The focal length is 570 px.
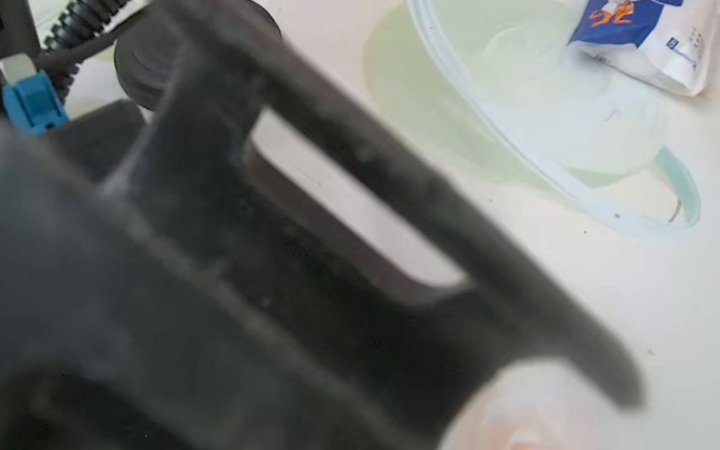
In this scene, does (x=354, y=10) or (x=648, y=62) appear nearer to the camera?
(x=648, y=62)

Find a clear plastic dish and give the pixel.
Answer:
(522, 85)

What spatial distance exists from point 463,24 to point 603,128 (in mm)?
120

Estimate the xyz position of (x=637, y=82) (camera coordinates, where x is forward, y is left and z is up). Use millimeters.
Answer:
(386, -183, 90)

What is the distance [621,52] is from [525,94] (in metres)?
0.067

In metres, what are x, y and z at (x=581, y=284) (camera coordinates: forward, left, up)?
(0.297, -0.108, -0.025)

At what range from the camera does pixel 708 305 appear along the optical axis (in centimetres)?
29.7

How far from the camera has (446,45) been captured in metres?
0.396

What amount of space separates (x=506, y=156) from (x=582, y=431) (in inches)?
5.64

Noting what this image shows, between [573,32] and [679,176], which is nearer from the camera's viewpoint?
[679,176]

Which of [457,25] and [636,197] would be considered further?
[457,25]

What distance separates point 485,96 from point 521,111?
0.077ft

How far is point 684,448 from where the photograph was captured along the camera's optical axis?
10.11 inches

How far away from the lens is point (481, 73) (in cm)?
38.1

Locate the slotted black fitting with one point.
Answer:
(214, 271)

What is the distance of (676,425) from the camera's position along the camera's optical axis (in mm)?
262

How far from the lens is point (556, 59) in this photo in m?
0.395

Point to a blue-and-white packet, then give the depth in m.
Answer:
(652,8), 0.375 m

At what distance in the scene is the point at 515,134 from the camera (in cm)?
35.0

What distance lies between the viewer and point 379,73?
37.5 centimetres
